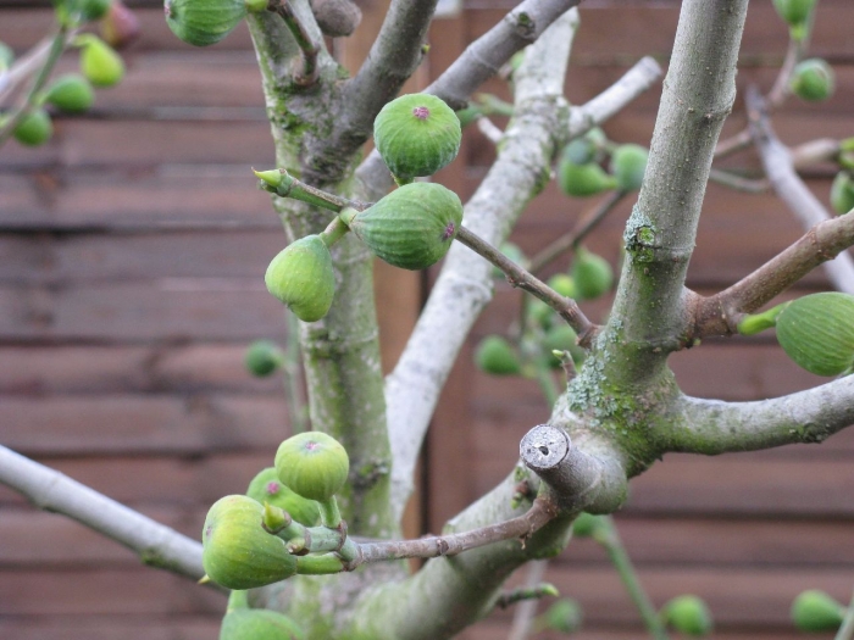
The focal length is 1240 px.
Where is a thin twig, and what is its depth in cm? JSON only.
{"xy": [532, 285], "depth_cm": 44.5}
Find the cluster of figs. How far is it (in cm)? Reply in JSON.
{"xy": [388, 218], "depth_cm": 41.1}
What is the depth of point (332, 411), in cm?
61.2
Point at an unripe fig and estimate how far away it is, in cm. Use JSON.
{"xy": [410, 224], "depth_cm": 40.9}
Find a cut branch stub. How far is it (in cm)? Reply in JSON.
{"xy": [574, 471], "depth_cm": 44.0}
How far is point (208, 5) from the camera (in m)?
0.455
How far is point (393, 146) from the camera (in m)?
0.425
